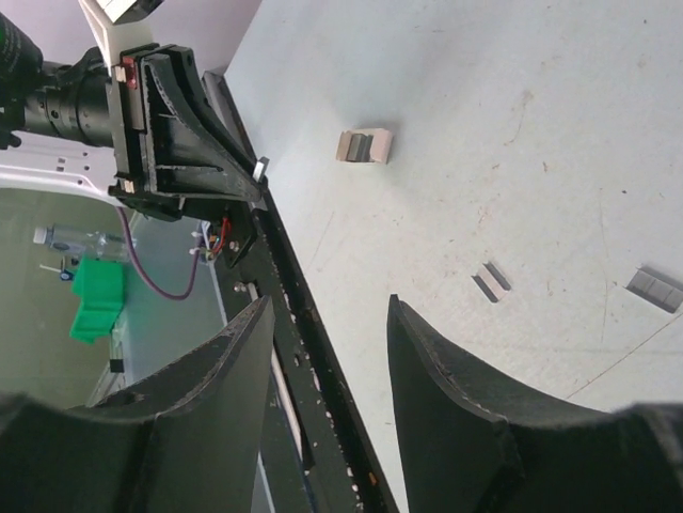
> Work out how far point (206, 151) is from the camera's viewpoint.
about 0.341 meters
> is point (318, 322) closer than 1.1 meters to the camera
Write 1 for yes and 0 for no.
1
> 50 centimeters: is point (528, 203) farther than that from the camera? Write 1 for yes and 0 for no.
0
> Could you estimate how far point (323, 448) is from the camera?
about 0.424 meters
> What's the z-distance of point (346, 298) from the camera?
about 0.438 meters
